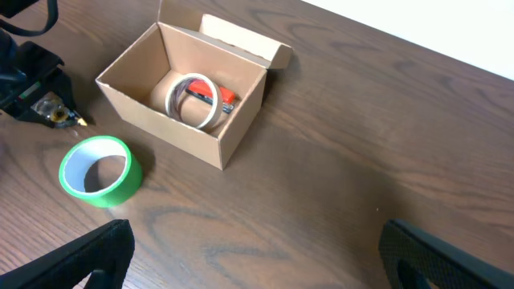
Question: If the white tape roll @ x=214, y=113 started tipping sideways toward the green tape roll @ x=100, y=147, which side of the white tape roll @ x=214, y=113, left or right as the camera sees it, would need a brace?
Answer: Left

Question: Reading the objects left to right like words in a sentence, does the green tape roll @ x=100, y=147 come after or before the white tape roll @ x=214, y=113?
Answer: Before

